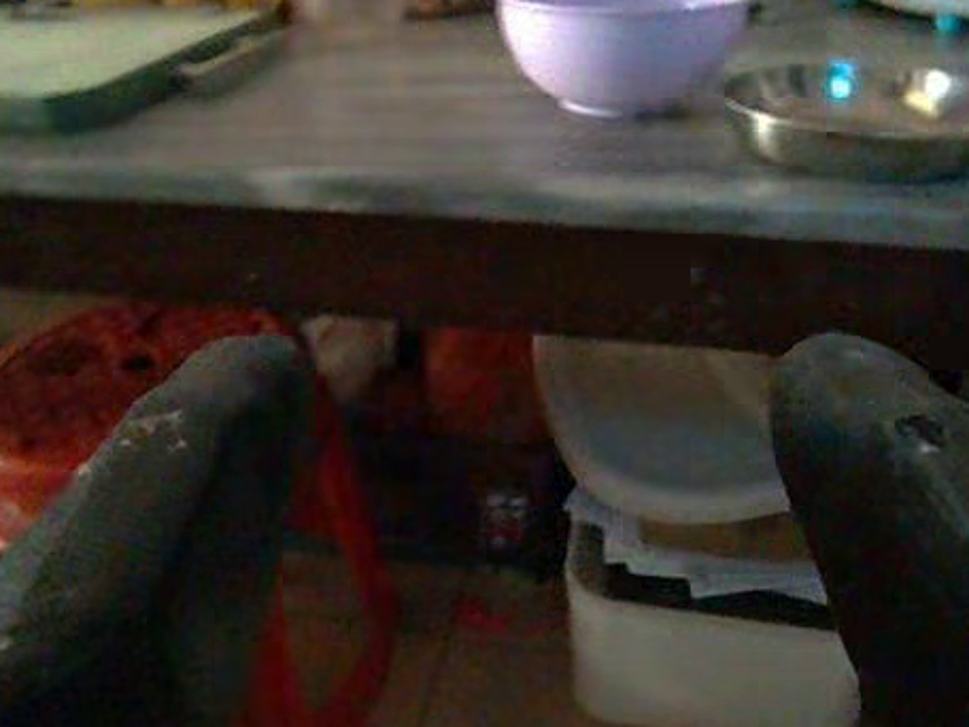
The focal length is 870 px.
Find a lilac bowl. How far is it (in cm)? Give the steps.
Location: (617, 43)
Endpoints: (506, 44), (732, 44)
Size in the image = 732 − 506 = 226 px
Physical size ≈ 11.9 cm
Distance from the camera = focal length × physical size ÷ size in the image = 870 × 11.9 ÷ 226 = 45.8 cm
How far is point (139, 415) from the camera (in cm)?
7.6
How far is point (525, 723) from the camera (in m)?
0.941
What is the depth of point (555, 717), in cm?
94.4
